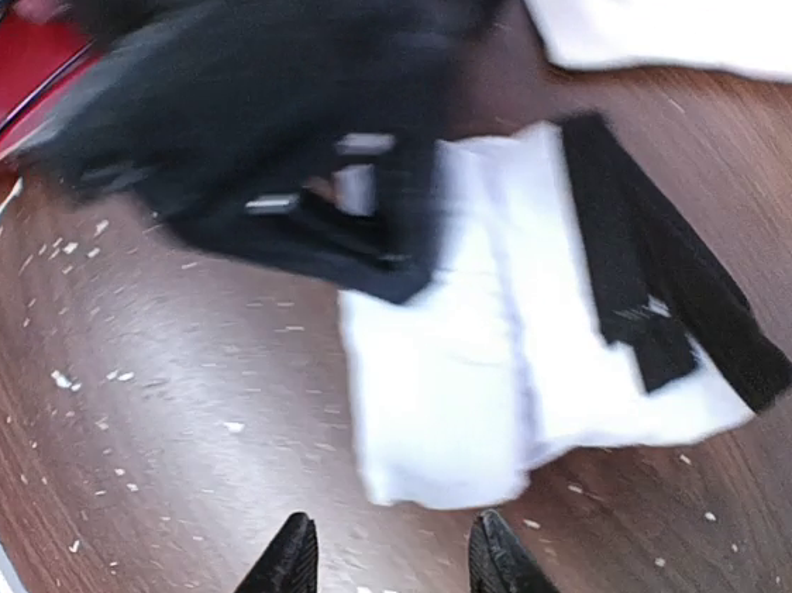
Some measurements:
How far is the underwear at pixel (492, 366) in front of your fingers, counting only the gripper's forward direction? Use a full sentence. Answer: The forward offset of the underwear at pixel (492, 366) from the gripper's fingertips along the approach axis is 4.8 cm.
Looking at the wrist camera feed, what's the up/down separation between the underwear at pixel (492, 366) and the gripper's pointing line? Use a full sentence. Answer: In the gripper's frame, the underwear at pixel (492, 366) sits relative to its pointing line, up or down, at 1.2 cm up.
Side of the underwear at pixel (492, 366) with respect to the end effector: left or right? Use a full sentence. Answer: In the photo, the underwear at pixel (492, 366) is found to the right of the gripper.
